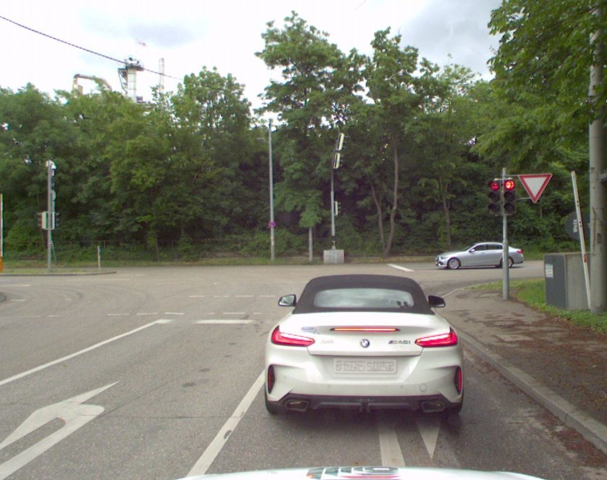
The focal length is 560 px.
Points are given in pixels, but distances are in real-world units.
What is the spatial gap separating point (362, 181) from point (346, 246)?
6.73 meters

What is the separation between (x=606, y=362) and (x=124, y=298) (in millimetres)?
14672

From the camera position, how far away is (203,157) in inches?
1548

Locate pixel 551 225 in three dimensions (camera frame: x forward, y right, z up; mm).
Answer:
(39965, 18272, 1046)

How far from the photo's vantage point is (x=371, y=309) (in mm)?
5133

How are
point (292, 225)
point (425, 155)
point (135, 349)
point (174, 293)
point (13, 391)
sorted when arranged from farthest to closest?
point (292, 225), point (425, 155), point (174, 293), point (135, 349), point (13, 391)

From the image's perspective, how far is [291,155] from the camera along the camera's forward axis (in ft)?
132

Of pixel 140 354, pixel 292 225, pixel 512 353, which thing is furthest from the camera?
pixel 292 225

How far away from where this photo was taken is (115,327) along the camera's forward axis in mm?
11444

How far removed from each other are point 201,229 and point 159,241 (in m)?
3.22

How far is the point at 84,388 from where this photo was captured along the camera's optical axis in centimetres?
649

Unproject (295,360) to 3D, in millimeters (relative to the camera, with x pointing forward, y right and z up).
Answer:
(4767, -58, -1013)

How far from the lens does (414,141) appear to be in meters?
41.6

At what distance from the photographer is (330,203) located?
146 feet

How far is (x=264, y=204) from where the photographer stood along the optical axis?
43.2 metres

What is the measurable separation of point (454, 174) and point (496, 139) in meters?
25.9

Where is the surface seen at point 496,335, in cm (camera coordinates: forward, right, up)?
(931, 330, -160)

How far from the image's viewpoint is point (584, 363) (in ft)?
22.1

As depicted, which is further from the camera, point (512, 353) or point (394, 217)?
point (394, 217)

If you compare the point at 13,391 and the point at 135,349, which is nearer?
the point at 13,391

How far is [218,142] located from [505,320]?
106 feet

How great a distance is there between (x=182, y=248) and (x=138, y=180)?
5943 millimetres

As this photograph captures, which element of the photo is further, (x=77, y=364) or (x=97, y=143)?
(x=97, y=143)
